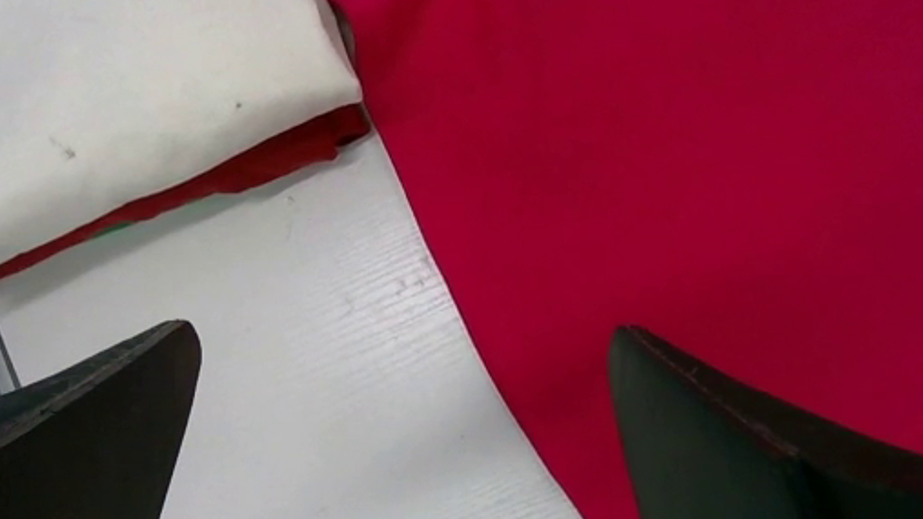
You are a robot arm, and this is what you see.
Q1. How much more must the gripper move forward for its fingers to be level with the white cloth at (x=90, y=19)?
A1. 19.8 cm

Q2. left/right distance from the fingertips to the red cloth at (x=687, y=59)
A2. 13.1 cm right

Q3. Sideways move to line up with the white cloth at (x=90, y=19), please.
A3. 14.5 cm left

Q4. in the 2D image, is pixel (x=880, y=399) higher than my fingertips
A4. no

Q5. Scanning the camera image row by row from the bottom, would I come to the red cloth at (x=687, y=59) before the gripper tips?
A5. no

